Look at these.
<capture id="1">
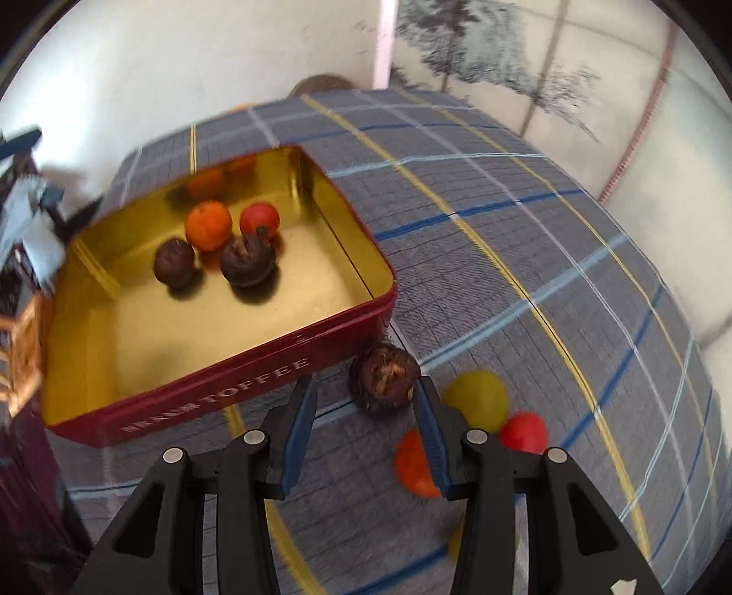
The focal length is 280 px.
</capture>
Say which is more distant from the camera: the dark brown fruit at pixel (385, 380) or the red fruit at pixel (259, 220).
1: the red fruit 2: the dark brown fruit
1: the red fruit
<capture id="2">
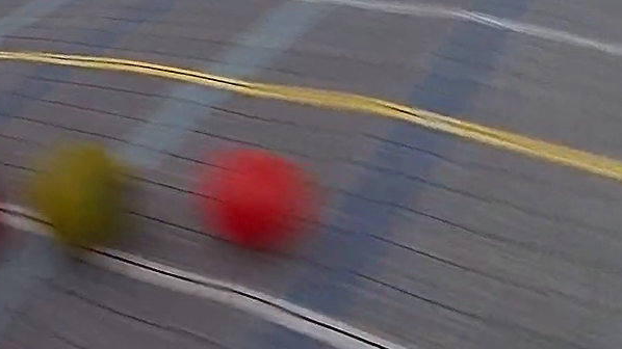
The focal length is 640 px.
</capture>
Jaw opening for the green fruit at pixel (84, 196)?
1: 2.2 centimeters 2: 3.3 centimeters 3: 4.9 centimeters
2: 3.3 centimeters
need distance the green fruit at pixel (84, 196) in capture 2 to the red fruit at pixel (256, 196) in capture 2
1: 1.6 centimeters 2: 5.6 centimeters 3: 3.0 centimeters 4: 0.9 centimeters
2: 5.6 centimeters
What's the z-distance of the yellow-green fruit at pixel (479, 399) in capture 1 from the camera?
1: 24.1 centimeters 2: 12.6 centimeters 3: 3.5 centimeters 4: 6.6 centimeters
2: 12.6 centimeters
